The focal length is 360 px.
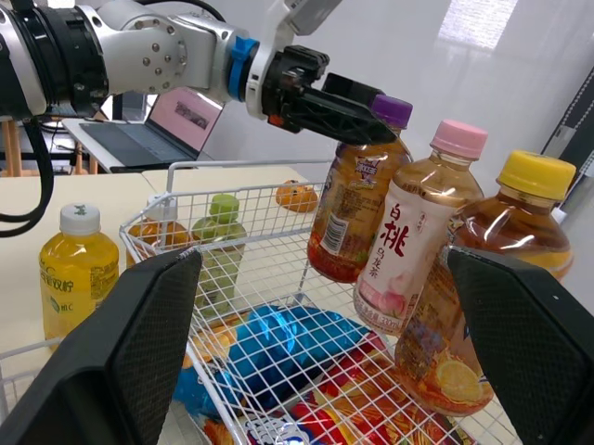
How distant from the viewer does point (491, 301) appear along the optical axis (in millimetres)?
83

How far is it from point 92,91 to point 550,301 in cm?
28.2

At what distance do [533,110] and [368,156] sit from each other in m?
0.585

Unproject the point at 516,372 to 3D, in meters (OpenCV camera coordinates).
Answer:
(0.045, 0.030, 0.074)

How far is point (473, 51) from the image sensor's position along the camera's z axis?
2.361 ft

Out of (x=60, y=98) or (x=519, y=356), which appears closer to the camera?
(x=519, y=356)

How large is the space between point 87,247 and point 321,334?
0.217 metres

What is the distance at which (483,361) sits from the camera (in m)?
0.087

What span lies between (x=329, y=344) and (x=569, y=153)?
1.865ft

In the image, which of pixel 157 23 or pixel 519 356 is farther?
pixel 157 23

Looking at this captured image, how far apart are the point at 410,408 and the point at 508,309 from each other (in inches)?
9.70

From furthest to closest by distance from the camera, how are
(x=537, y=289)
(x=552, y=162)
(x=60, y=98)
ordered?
(x=60, y=98)
(x=552, y=162)
(x=537, y=289)

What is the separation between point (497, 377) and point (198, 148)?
1109mm

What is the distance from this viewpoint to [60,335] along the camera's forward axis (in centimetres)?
33.0

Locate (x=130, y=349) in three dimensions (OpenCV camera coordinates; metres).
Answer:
(-0.028, 0.021, 0.060)

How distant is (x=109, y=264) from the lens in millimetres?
318

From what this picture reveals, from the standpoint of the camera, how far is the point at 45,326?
0.339 metres

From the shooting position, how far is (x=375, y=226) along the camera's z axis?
0.278 meters

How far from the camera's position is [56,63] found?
0.746 ft

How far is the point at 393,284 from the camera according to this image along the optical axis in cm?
25.0

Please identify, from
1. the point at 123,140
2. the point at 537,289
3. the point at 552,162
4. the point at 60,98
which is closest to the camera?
the point at 537,289

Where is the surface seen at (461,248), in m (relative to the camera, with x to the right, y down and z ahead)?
(0.045, 0.007, 0.101)

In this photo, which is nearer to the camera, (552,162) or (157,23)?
(552,162)
